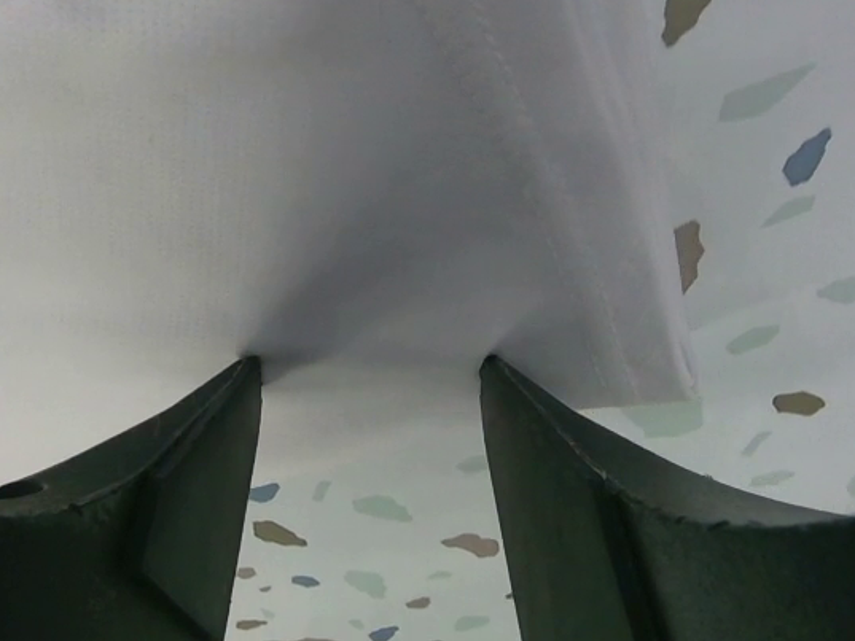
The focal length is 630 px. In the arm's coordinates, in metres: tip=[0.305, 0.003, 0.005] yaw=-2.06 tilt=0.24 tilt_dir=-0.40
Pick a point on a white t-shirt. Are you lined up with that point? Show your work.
White t-shirt: pixel (252, 142)
Where the gripper would land: (369, 369)
Offset right in the image ≈ -0.020 m
Offset up in the image ≈ 0.059 m
Image right, in the arm's axes = (cos(yaw), sin(yaw)) = (cos(-2.06), sin(-2.06)) = (-0.470, -0.883)
Image up, in the arm's axes = (-sin(yaw), cos(yaw)) = (0.883, -0.470)
Move = offset right * image right + offset up * image up = -0.020 * (-0.470, -0.883) + 0.059 * (0.883, -0.470) = (0.061, -0.010) m
Goal = tip + move = (0.305, 0.003) + (0.061, -0.010) = (0.366, -0.007) m
Length of the move = sqrt(0.061^2 + (-0.010)^2) = 0.062 m
Lined up (within 0.02 m)? 0.062 >= 0.02, so no
